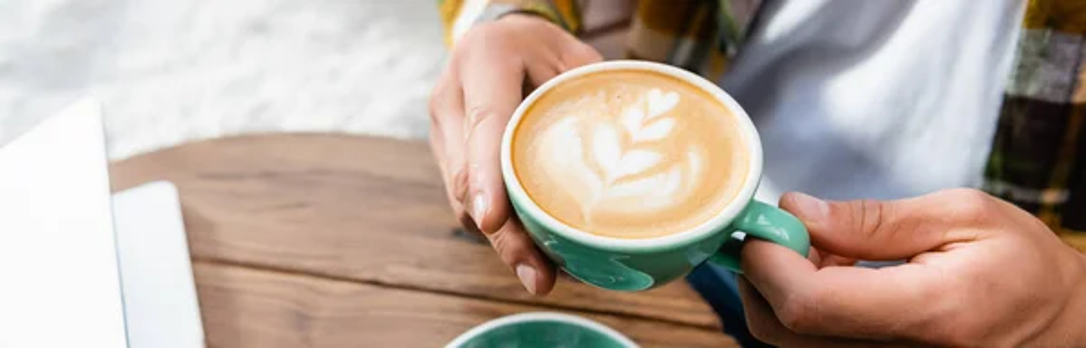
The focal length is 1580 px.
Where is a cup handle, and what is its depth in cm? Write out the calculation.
Position in the image: (766, 231)
Opposite edges: (710, 258), (802, 223)
Span in pixels = √((802 − 710)² + (258 − 223)²) = 98 px
Physical span ≈ 4.1 cm
Depth = focal length × physical span ÷ span in pixels = 1580 × 4.1 ÷ 98 = 66.1 cm
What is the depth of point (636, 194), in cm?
65.7
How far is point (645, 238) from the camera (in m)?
0.637
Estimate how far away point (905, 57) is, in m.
0.804
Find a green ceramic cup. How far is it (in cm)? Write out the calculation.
Position in the image: (654, 251)
Opposite edges: (509, 196), (802, 225)
Span in pixels = √((802 − 509)² + (225 − 196)²) = 294 px
Physical span ≈ 12.1 cm
Depth = focal length × physical span ÷ span in pixels = 1580 × 12.1 ÷ 294 = 65.0 cm
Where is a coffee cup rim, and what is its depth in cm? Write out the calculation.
Position in the image: (645, 241)
Opposite edges: (502, 162), (761, 164)
Span in pixels = √((761 − 502)² + (164 − 162)²) = 259 px
Physical span ≈ 10.5 cm
Depth = focal length × physical span ÷ span in pixels = 1580 × 10.5 ÷ 259 = 64.1 cm
